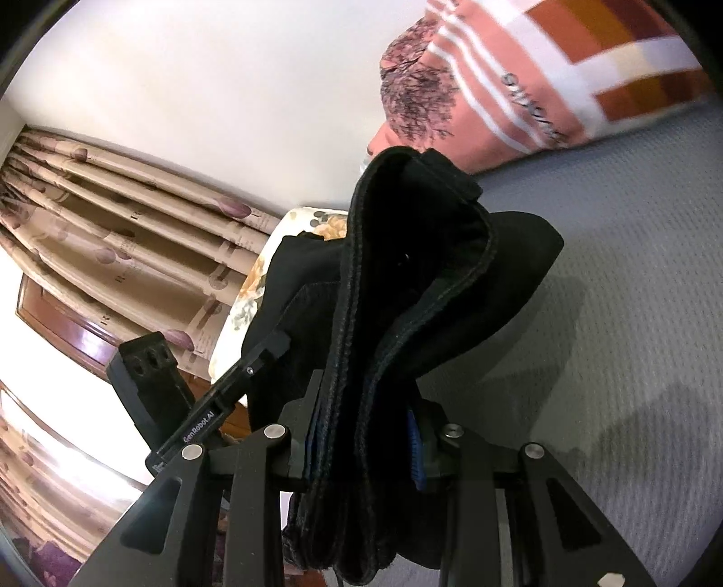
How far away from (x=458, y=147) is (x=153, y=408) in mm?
348

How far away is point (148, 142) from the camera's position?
676 millimetres

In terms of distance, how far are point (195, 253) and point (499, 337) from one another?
1.045 m

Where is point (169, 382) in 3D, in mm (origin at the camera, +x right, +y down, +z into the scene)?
(-166, 66, 192)

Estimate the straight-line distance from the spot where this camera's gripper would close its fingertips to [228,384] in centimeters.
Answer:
10.7

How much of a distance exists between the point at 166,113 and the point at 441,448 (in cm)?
94.1

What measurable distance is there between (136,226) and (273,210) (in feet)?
1.931

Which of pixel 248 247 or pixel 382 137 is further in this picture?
pixel 248 247

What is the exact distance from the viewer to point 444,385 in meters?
0.216

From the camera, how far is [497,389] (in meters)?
0.169

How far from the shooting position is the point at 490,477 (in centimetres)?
5.7

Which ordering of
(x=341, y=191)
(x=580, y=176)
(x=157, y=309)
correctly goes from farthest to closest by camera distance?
(x=157, y=309) > (x=341, y=191) > (x=580, y=176)

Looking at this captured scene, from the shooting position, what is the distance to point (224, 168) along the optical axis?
0.790 meters

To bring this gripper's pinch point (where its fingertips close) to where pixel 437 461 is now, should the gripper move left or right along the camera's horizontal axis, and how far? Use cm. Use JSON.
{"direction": "right", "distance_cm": 2.1}

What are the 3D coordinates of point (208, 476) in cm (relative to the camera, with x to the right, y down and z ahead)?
(-4.5, 5.0, 6.1)

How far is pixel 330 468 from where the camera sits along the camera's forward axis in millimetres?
73

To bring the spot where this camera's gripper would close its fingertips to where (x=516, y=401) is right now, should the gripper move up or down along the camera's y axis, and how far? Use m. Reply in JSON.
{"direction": "down", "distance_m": 0.024}

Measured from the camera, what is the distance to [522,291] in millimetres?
93

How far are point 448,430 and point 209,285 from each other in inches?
40.37

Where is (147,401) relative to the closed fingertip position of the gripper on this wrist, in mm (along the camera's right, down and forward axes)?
(-168, 38, 31)

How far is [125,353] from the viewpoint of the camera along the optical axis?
15.7 cm

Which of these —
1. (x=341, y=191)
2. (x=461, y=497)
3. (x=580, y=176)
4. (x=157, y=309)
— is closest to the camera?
(x=461, y=497)

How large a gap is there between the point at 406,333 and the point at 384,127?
40.6cm

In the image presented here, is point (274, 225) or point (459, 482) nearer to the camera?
point (459, 482)

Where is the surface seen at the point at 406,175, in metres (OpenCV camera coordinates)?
(0.016, -0.047, 0.091)

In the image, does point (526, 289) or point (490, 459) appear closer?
point (490, 459)

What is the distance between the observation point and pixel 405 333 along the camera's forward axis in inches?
3.39
